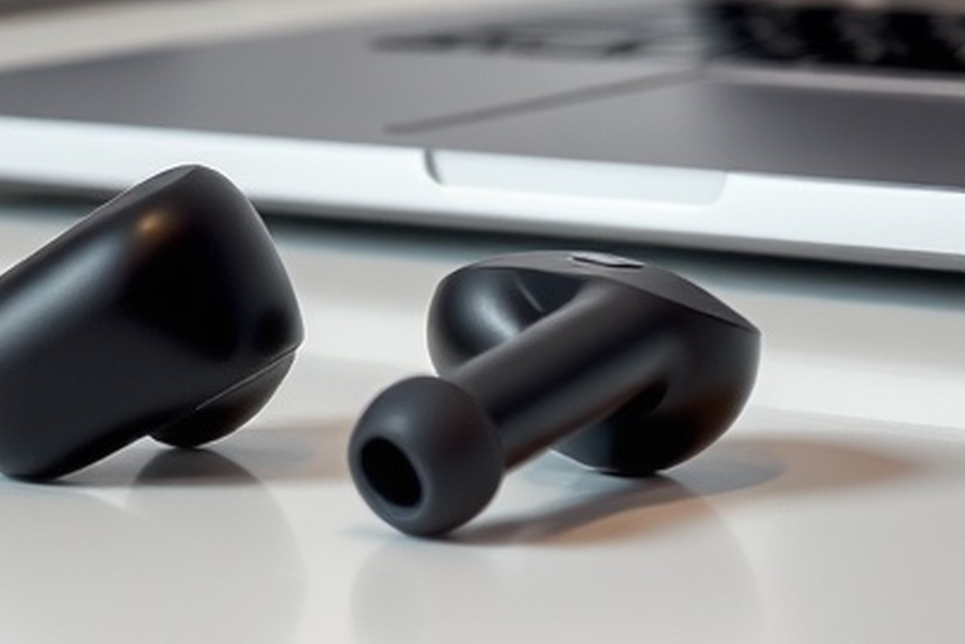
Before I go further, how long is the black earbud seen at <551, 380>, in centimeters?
3.1

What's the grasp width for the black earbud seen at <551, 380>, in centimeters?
1.6

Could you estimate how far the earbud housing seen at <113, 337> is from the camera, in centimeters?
32.1

